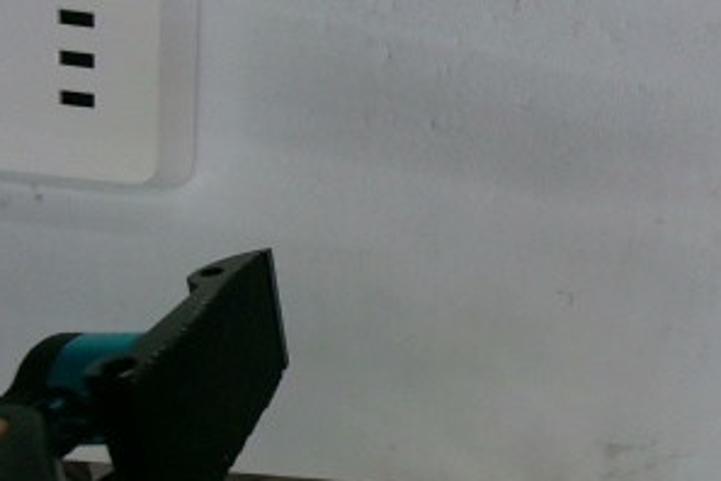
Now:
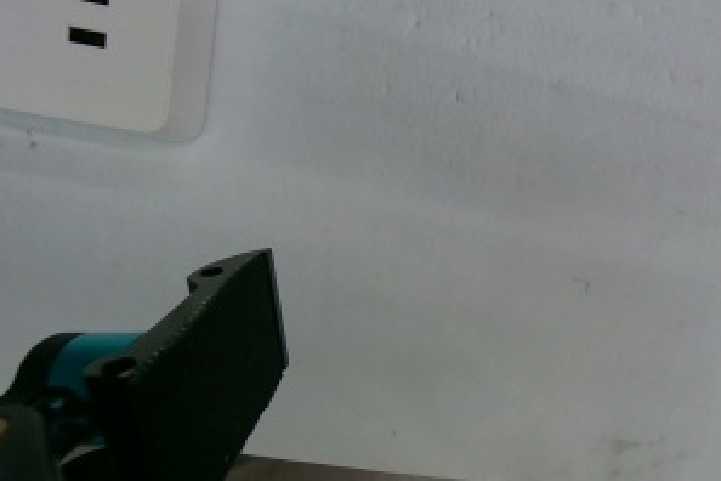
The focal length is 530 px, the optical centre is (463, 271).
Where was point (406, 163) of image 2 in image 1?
[387, 191]
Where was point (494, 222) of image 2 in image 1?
[475, 241]
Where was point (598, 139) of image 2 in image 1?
[572, 155]
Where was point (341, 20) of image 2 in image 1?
[315, 59]
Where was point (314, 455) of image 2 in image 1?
[319, 472]
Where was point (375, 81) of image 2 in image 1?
[352, 114]
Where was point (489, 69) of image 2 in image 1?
[461, 95]
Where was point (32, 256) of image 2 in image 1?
[45, 300]
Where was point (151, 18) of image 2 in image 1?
[134, 76]
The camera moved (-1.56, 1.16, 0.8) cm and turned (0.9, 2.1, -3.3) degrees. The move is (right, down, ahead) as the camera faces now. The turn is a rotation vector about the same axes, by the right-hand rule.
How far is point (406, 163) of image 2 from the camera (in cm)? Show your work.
Same point in image 1: (387, 191)
Lens distortion: small
With the camera's turn undone = (387, 191) rotated by (-0.9, -2.1, 3.3) degrees = (372, 194)
Disparity in x = 372 - 406 = -34 px
Pixels from centre = 372 - 463 = -91 px
Depth = (focal length × move right - pixels from centre × move ahead) / disparity = (530 × (-1.56) - (-91) × 0.8) / (-34) = (-826.8 - (-72.8)) / (-34) = -754 / (-34) = 22.2 cm
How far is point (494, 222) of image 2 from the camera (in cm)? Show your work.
Same point in image 1: (475, 241)
Lens distortion: small
With the camera's turn undone = (475, 241) rotated by (-0.9, -2.1, 3.3) degrees = (457, 250)
Disparity in x = 457 - 494 = -37 px
Pixels from centre = 457 - 463 = -6 px
Depth = (focal length × move right - pixels from centre × move ahead) / disparity = (530 × (-1.56) - (-6) × 0.8) / (-37) = (-826.8 - (-4.8)) / (-37) = -822 / (-37) = 22.2 cm
